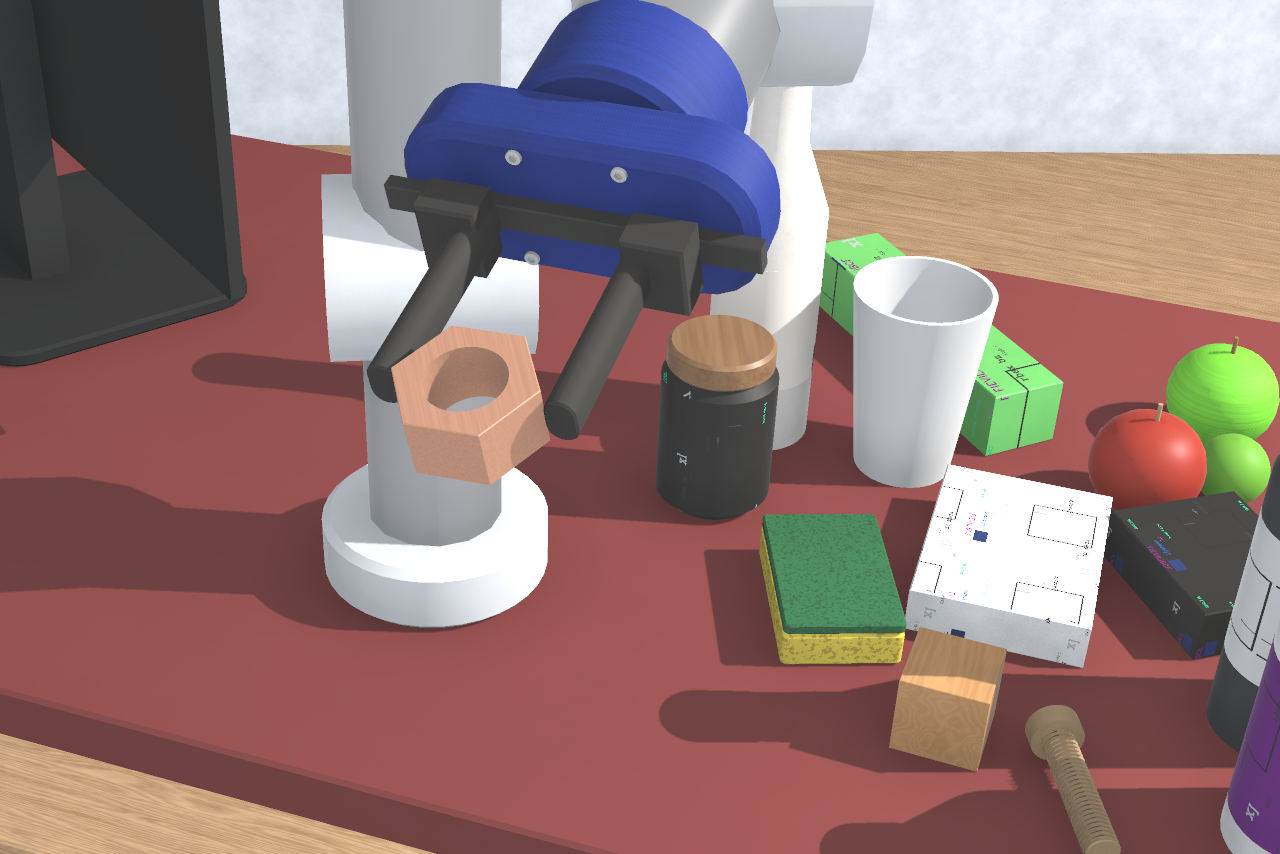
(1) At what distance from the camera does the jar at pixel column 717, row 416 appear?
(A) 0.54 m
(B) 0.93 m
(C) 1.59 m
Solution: (B)
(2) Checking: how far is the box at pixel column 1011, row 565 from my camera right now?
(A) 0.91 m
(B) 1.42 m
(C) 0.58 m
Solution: (A)
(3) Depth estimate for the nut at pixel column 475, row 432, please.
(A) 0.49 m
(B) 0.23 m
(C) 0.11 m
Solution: (A)
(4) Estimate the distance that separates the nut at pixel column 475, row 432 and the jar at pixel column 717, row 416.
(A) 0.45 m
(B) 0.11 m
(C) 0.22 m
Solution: (A)
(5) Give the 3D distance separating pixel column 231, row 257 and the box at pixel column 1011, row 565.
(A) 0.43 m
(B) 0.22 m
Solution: (A)
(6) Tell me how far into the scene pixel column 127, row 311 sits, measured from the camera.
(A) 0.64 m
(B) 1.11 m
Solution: (B)
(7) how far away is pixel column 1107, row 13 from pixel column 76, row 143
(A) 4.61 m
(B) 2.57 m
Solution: (B)
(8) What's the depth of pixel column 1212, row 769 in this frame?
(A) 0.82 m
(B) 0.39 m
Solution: (A)
